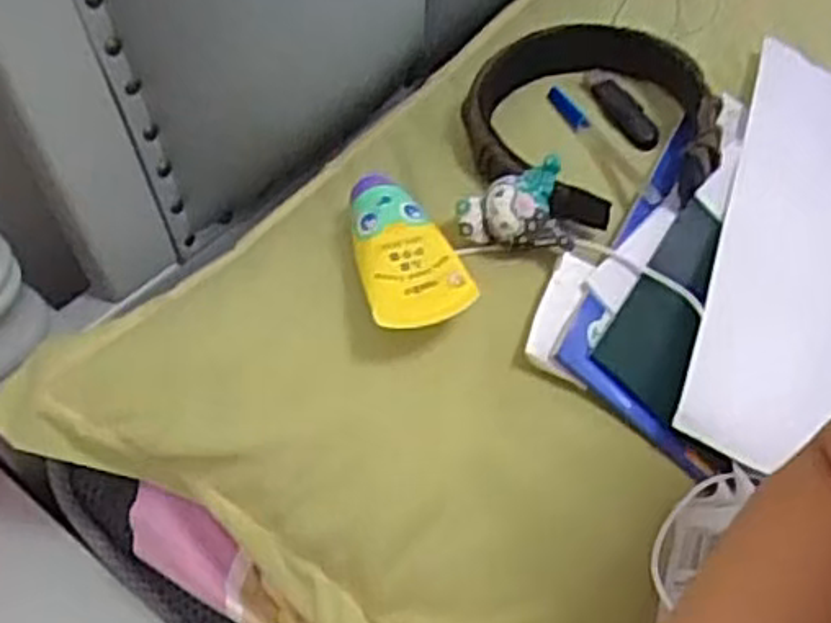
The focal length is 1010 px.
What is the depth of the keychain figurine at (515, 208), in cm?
54.5
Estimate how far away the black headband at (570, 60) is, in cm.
59.9
